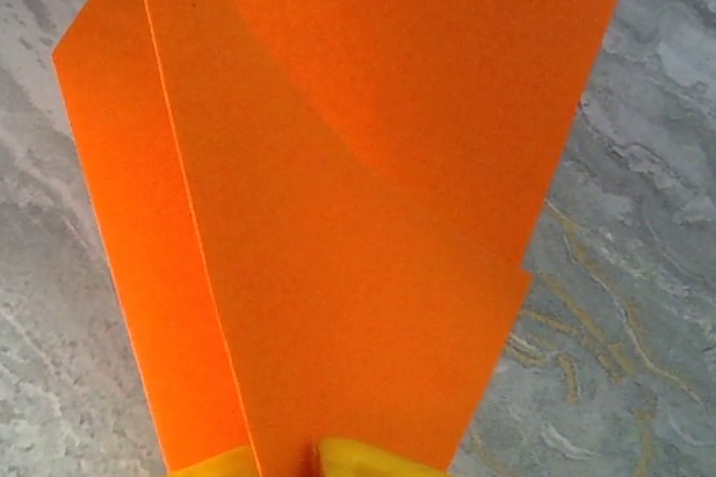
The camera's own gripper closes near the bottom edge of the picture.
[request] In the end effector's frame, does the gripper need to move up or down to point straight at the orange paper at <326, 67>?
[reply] Up
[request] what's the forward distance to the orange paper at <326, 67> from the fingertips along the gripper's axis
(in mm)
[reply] Around 58 millimeters
